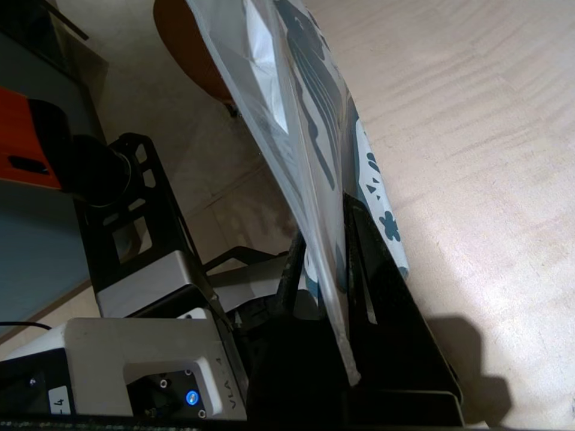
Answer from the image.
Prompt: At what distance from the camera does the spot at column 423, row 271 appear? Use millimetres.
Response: 247 mm

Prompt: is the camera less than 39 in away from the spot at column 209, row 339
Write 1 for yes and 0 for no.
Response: 1

